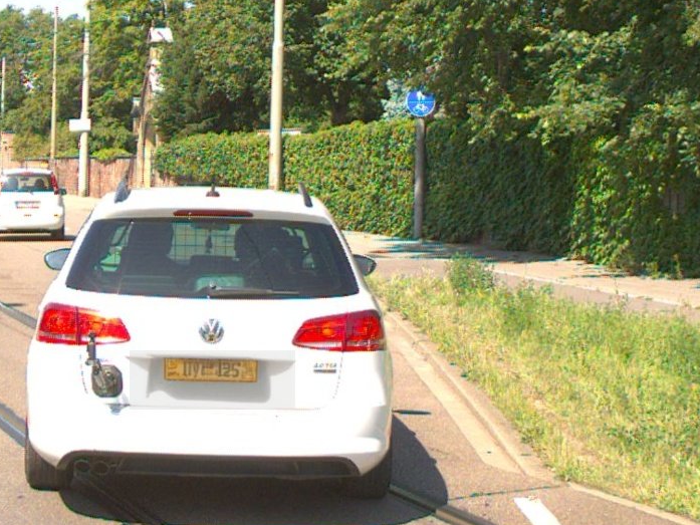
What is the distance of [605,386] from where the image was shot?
36.8 ft

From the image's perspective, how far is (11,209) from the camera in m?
34.4

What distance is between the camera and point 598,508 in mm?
8048

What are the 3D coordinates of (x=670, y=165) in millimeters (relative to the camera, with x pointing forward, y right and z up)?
(24510, 4689, 1385)

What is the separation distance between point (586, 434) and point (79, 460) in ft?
14.0

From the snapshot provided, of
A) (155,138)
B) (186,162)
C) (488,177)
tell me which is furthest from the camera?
(155,138)

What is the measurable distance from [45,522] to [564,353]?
716cm

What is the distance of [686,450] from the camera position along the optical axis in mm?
9081

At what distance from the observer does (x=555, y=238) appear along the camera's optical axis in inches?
1141

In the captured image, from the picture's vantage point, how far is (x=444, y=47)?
25.3m

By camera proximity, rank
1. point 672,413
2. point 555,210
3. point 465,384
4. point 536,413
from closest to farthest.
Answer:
point 672,413, point 536,413, point 465,384, point 555,210

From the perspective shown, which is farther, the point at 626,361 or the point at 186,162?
the point at 186,162

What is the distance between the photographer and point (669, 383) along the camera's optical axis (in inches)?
467

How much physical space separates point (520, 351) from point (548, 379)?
1.96 meters

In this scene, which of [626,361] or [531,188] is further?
[531,188]

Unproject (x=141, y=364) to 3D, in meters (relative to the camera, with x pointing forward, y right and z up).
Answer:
(6.59, -0.85, -0.40)

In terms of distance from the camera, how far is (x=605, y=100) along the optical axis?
22.8 metres

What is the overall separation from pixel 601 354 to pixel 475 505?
4.95m

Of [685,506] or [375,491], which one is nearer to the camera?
[375,491]

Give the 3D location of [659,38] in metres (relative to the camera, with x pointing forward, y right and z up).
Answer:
(23.27, 4.31, 3.02)

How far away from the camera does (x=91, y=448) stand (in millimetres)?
6545

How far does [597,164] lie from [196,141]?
31.3 meters

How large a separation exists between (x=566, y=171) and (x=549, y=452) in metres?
19.8
